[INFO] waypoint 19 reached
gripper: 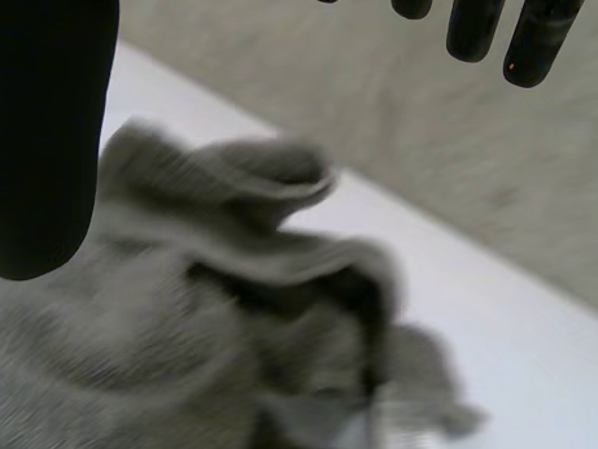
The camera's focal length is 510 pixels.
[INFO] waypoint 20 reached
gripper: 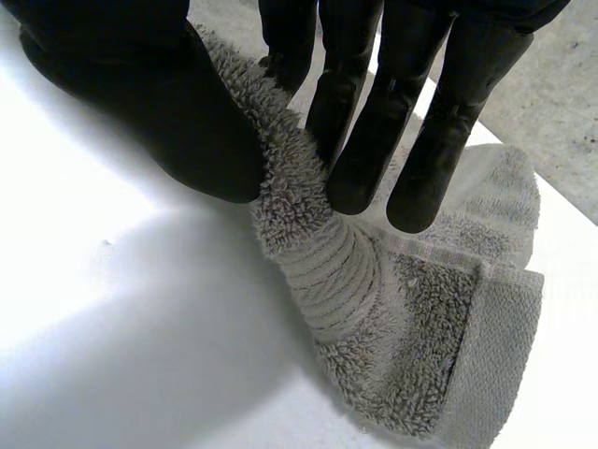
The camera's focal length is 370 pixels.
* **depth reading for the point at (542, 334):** 12.5 inches
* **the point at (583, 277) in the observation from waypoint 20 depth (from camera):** 15.8 inches
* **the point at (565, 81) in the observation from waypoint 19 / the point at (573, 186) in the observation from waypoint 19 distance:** 4.6 inches
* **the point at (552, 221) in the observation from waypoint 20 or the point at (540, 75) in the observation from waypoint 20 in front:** the point at (552, 221) in the observation from waypoint 20
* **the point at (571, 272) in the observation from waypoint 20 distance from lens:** 15.6 inches
